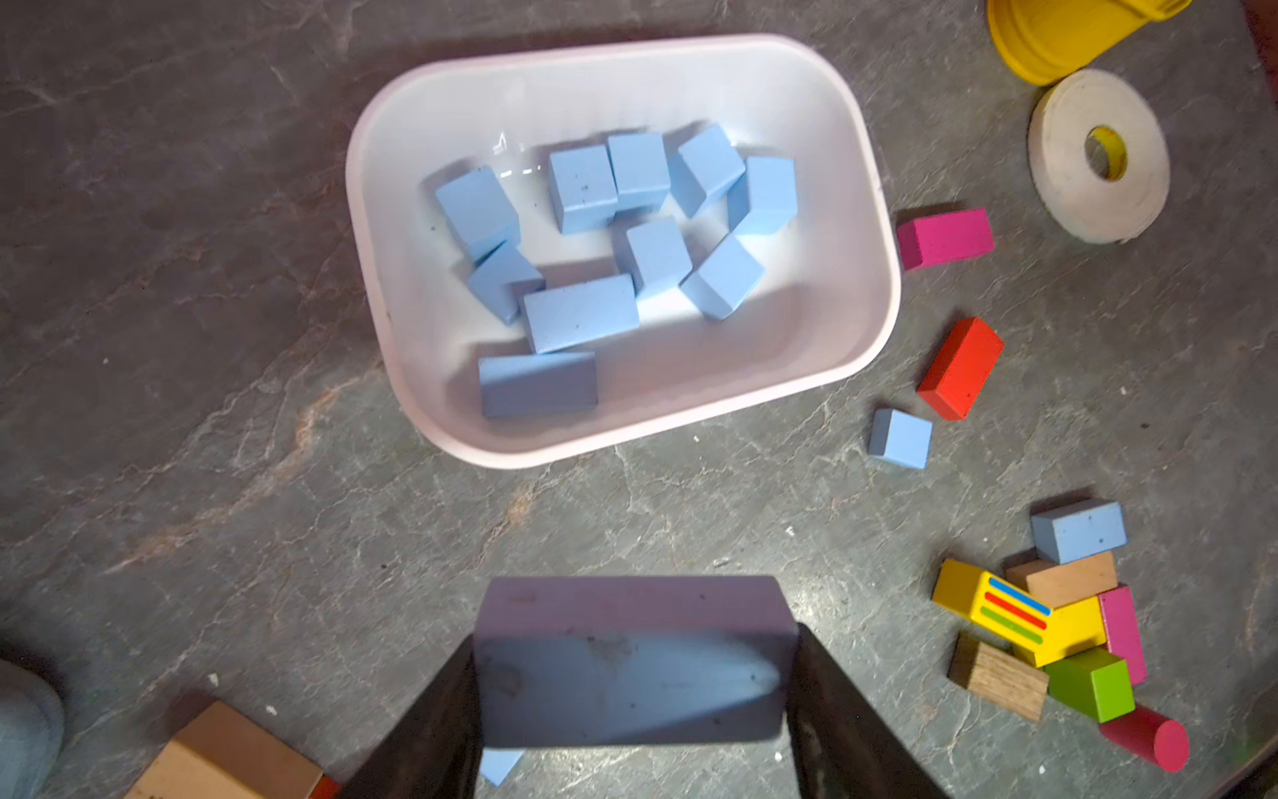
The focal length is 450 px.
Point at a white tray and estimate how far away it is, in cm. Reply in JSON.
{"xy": [374, 228], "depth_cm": 18.5}
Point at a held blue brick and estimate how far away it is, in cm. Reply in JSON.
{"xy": [632, 664], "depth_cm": 8.3}
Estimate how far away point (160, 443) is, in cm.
21.4
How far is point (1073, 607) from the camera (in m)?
0.298
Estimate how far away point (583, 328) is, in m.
0.235
